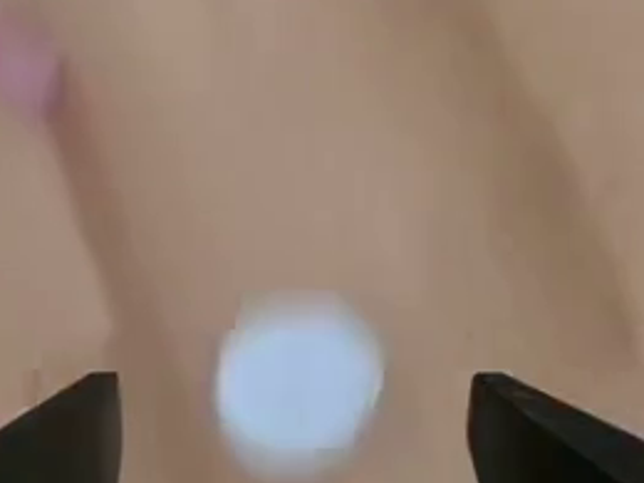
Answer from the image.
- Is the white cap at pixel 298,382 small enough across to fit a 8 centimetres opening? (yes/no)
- yes
